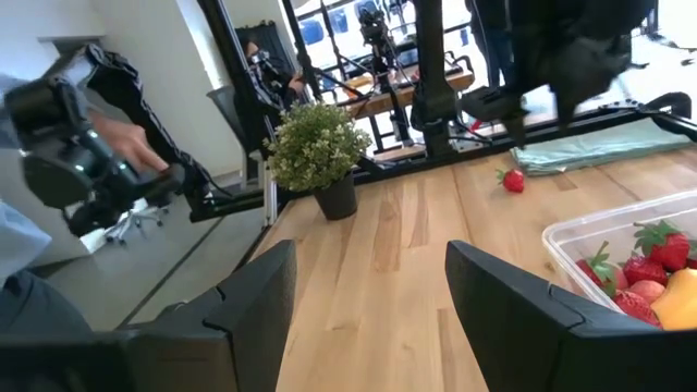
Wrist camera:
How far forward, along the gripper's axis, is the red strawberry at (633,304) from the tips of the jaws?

13.1 centimetres.

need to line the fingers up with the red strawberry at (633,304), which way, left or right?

Right, no doubt.

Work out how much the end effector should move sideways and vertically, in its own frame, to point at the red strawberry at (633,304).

It's 21.3 centimetres to the right and 12.0 centimetres down.

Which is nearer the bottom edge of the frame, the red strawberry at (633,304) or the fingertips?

The red strawberry at (633,304) is closer to the bottom edge than the fingertips.

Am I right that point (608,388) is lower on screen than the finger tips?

Yes.

